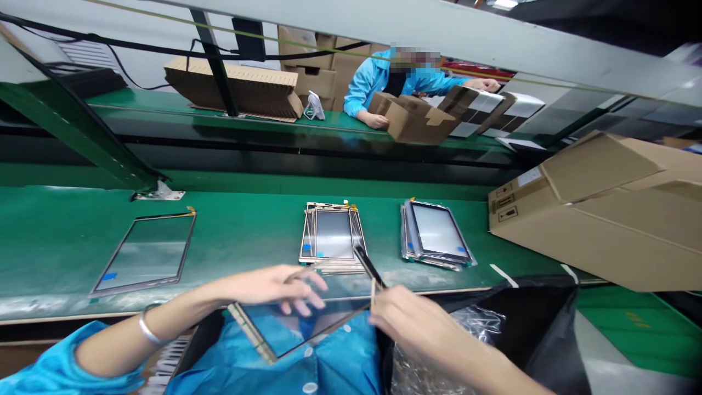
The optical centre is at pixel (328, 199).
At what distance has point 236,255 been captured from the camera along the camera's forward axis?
0.37 meters

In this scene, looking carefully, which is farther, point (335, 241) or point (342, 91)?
point (342, 91)

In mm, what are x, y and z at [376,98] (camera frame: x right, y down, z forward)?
(301, -840, 1099)

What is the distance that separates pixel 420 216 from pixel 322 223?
10.74 inches

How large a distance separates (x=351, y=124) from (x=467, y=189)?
2.742 feet

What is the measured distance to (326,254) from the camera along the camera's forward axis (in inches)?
14.91

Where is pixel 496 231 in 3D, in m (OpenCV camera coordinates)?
(0.504, 0.130, 0.523)

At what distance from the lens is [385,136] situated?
42.06 inches

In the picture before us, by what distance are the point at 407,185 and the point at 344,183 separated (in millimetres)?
269

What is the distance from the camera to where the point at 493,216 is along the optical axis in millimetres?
571

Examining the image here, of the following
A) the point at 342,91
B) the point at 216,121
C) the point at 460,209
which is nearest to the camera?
the point at 460,209

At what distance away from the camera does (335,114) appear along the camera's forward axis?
1229 millimetres

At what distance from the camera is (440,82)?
117.2 cm

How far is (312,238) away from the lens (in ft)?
1.34

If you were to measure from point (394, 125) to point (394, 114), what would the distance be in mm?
77

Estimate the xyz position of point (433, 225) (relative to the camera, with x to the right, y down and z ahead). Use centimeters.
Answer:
(27.9, 9.5, 46.4)

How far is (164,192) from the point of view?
43.6 centimetres

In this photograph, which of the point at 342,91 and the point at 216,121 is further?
the point at 342,91

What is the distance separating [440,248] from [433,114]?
944 millimetres

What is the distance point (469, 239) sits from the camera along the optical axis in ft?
1.66

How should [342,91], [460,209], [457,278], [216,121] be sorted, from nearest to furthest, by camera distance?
[457,278] < [460,209] < [216,121] < [342,91]

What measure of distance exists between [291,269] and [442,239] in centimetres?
38.2
